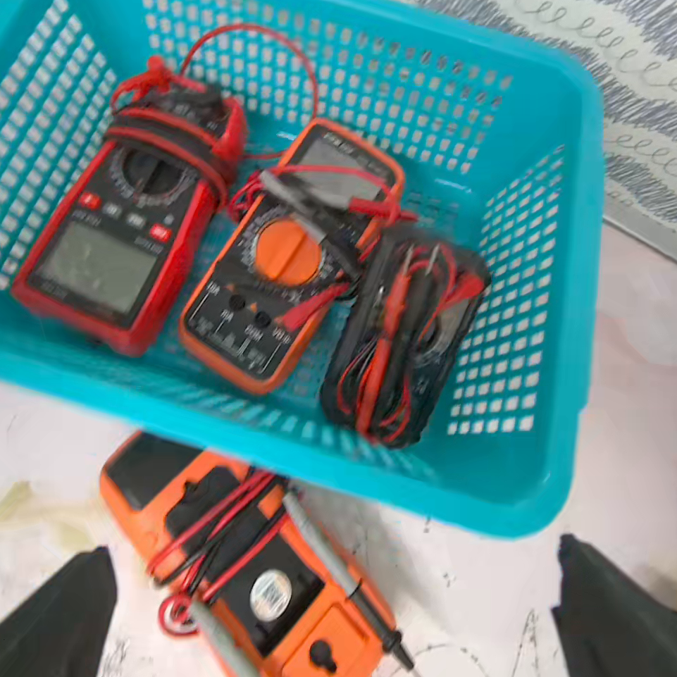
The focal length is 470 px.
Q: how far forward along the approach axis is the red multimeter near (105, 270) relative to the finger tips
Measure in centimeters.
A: 19.4 cm
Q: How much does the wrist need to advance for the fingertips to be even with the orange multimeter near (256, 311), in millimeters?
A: 196 mm
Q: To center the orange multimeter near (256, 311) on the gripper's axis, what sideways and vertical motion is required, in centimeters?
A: left by 4.6 cm, then down by 4.6 cm
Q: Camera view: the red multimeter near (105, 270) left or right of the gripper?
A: left
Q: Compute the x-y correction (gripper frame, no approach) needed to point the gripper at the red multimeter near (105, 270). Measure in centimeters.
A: left by 13.2 cm, then down by 2.0 cm
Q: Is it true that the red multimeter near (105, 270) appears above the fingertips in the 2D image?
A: yes
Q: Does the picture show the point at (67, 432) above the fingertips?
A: yes
